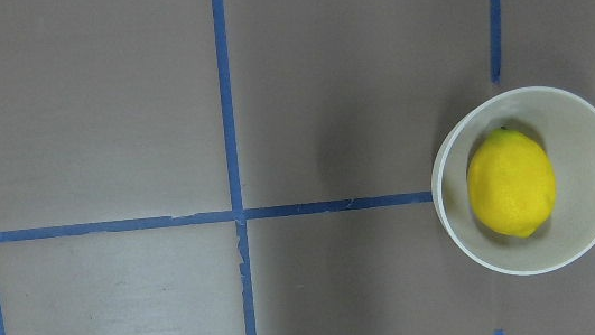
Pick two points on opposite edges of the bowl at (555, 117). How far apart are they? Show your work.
Actual span ≈ 14.9 cm
Edge pixels: (519, 89), (519, 275)
Apparent span = 275 − 89 = 186 px
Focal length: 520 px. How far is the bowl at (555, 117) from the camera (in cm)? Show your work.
Distance from the camera = focal length × actual span ÷ apparent span = 520 × 14.9 ÷ 186 = 41.7 cm
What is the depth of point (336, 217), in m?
0.486
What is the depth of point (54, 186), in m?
0.478
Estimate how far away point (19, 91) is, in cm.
46.4
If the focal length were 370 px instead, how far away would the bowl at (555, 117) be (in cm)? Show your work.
Distance from the camera = focal length × actual span ÷ apparent span = 370 × 14.9 ÷ 186 = 29.6 cm
